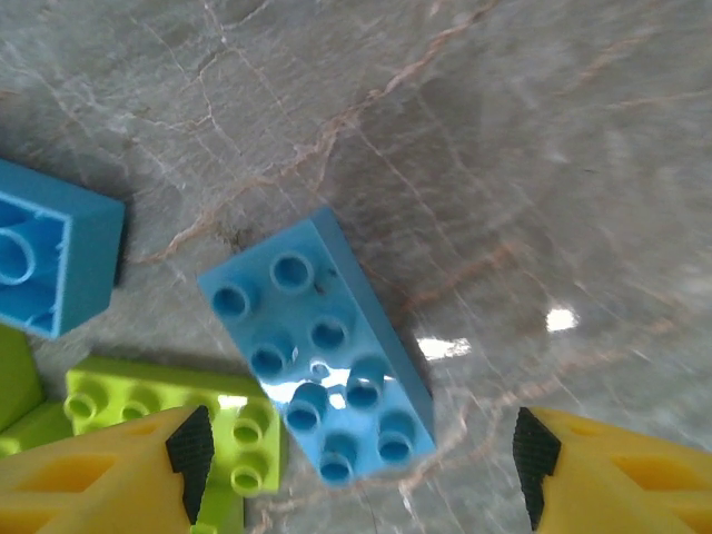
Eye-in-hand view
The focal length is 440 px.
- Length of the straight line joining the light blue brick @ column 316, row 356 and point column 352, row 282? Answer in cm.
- 1.9cm
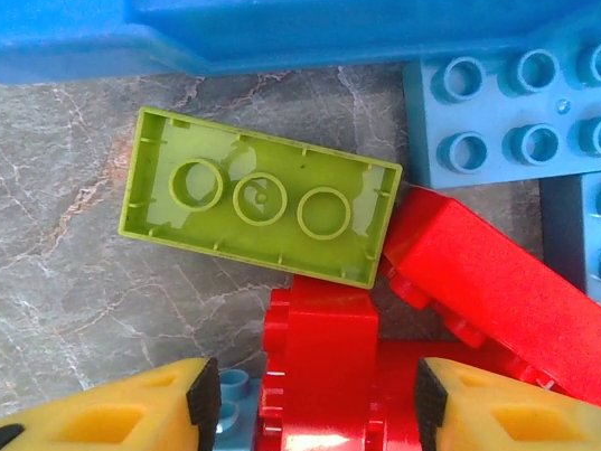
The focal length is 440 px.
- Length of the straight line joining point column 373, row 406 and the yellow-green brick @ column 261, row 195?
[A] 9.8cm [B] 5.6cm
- B
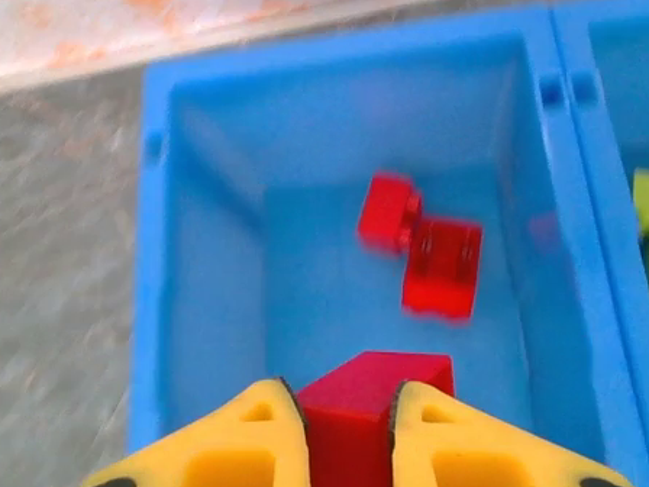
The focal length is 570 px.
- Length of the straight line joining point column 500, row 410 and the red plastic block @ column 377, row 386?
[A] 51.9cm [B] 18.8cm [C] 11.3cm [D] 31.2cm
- B
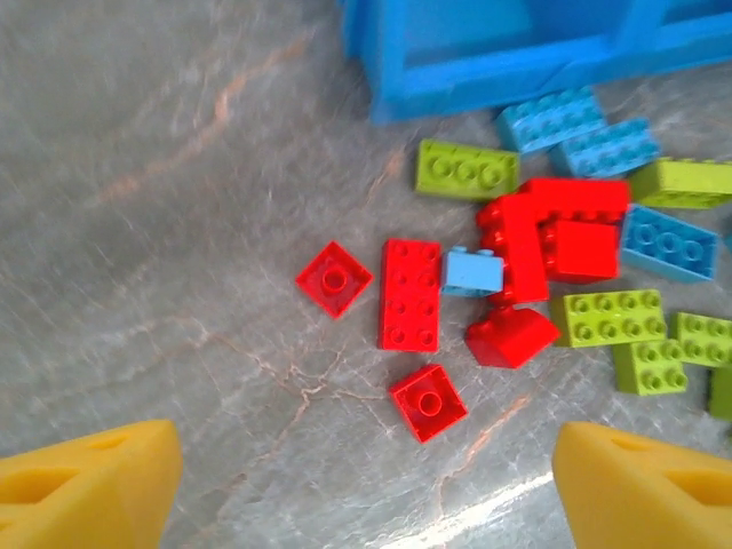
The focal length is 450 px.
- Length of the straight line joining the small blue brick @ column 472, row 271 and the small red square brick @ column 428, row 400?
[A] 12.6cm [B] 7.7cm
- B
